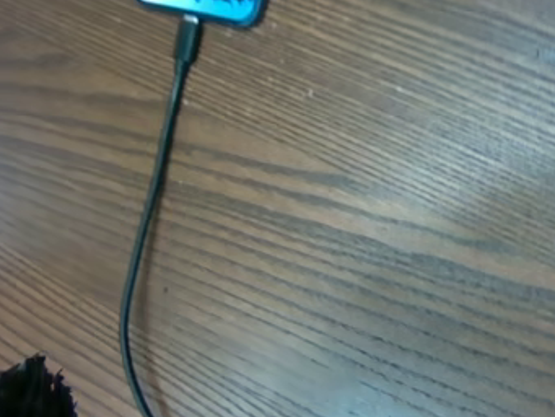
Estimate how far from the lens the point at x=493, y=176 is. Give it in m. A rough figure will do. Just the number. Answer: 0.22
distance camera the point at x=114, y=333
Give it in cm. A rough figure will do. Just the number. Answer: 30
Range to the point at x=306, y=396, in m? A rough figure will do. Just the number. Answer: 0.26
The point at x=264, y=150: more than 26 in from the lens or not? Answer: Nope.
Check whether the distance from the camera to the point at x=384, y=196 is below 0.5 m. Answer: Yep.
